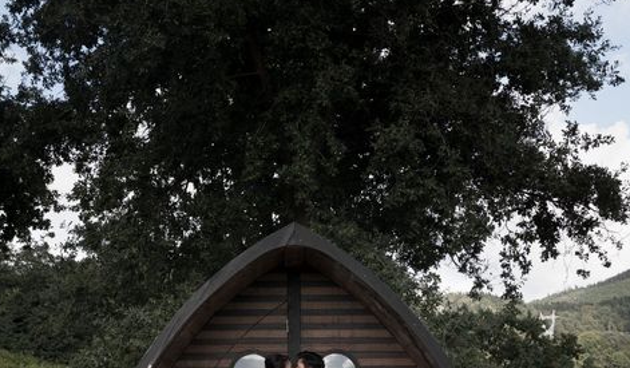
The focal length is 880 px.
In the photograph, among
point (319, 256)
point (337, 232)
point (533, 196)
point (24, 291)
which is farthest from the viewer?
point (24, 291)

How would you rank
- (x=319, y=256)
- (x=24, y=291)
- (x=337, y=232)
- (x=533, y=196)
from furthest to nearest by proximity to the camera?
(x=24, y=291) → (x=533, y=196) → (x=337, y=232) → (x=319, y=256)

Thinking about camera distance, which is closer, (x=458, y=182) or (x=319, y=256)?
(x=319, y=256)

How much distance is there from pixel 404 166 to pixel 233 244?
4.19 m

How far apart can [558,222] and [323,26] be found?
6.44 m

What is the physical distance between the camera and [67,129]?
17528 millimetres

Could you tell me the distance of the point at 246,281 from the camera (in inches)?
285

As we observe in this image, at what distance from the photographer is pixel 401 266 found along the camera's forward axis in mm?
14805

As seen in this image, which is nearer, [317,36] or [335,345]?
[335,345]

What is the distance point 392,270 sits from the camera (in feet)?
46.4

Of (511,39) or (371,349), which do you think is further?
(511,39)

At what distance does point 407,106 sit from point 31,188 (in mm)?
8684

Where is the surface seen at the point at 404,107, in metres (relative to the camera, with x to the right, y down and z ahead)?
(1.57, -1.33, 15.39)

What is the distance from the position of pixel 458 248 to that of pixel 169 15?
6252 mm

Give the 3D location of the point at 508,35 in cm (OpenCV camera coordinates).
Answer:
(397, -303, 1795)

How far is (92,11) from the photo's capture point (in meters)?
16.0

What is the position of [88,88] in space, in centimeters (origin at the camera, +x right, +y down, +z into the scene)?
(-452, -190, 1771)

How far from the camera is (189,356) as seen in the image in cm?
723

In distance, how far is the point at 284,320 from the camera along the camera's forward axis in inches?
287

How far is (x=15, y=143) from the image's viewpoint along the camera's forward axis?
58.2 ft

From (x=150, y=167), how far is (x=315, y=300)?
33.6ft

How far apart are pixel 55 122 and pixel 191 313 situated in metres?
11.5

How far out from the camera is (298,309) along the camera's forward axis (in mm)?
7289
